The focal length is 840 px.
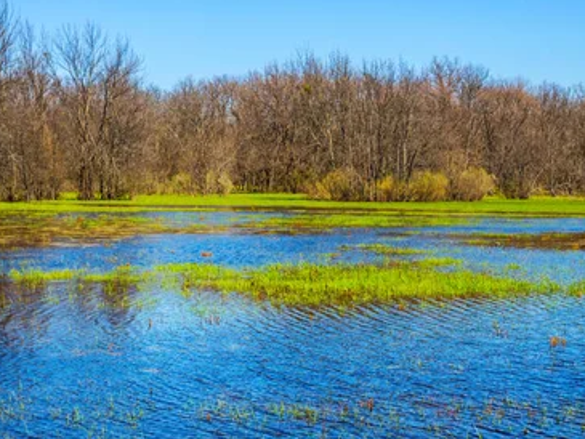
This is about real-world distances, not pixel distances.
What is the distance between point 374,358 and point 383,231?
102ft

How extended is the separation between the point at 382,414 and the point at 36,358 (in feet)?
23.3

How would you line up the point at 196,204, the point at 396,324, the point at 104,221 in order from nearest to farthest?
the point at 396,324 → the point at 104,221 → the point at 196,204

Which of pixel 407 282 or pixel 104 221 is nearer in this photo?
pixel 407 282

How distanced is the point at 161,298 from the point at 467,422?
41.4 ft

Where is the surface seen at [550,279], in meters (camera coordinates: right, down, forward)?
(8.07, 1.88, 26.13)

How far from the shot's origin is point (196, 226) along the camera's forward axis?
50615 millimetres

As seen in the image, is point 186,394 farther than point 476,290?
No

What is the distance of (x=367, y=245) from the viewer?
3757 cm

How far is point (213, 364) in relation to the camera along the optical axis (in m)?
15.3

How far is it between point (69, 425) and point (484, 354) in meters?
7.90

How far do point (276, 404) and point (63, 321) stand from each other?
8551mm

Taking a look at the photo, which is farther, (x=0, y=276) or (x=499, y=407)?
(x=0, y=276)

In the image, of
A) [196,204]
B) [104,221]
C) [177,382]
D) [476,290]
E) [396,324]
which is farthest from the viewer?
[196,204]

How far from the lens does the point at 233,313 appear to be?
20.5 m

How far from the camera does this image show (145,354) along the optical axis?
16060 mm

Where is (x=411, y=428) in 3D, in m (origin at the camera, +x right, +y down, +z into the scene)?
(1.62, 2.85, 11.42)

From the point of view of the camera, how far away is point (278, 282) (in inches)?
990

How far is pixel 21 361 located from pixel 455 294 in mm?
12317

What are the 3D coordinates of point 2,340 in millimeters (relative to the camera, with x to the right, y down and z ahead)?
(-5930, 2478, 17383)

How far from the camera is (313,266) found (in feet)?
94.8

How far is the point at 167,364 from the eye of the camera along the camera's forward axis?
15286 millimetres

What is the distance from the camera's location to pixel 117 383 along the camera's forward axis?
1393 centimetres
